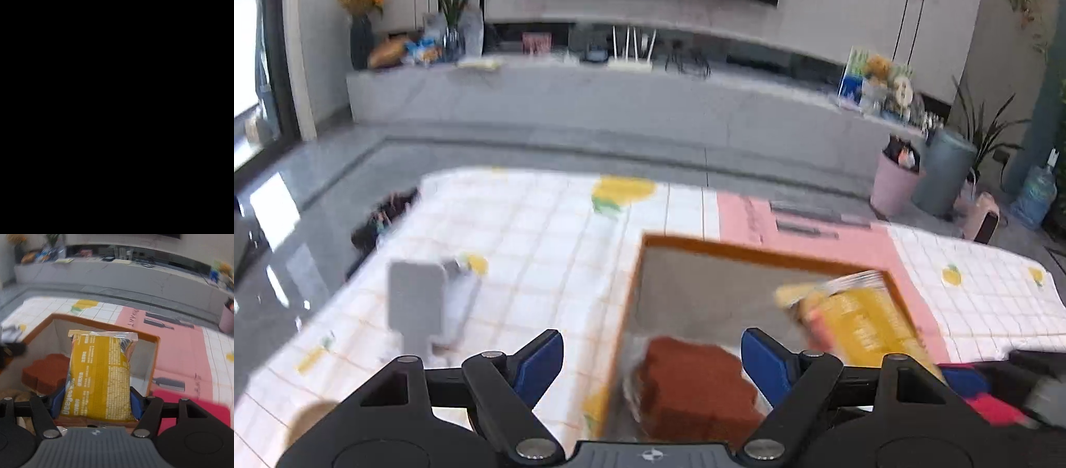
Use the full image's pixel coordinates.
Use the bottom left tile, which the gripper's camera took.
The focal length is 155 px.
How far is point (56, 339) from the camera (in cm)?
31.9
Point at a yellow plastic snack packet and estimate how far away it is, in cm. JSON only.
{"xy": [99, 376], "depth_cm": 12.3}
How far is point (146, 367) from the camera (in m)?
0.273
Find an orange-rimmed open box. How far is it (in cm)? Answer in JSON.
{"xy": [154, 358], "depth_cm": 21.2}
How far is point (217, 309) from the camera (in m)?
1.204
